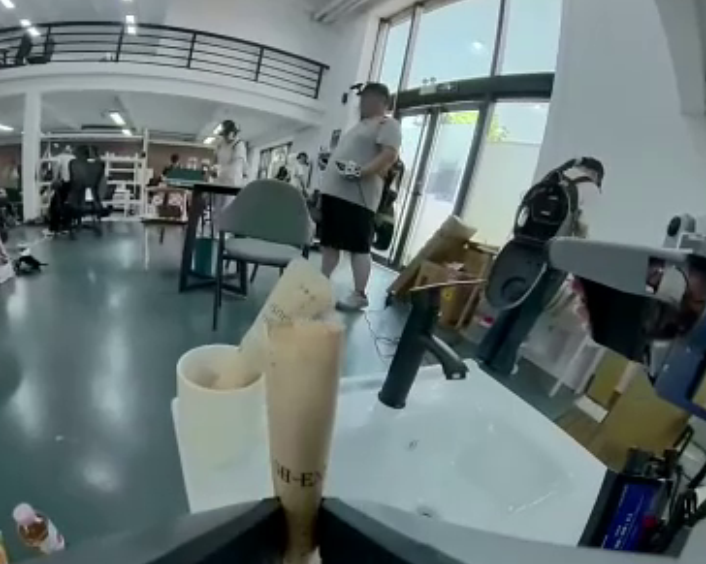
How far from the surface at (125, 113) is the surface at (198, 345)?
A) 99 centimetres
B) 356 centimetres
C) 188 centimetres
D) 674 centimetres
D
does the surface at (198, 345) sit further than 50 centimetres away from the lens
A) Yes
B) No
A
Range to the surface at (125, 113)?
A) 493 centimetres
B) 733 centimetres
A
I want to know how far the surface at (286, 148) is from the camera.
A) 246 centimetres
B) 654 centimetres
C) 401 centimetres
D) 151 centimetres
B
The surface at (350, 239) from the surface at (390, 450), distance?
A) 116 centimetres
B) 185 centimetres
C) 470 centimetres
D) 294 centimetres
B
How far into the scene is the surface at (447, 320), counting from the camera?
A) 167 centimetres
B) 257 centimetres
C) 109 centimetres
B
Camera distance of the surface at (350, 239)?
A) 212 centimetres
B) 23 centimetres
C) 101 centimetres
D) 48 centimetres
A
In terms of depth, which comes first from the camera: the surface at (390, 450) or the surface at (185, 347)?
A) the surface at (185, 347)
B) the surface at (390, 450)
B
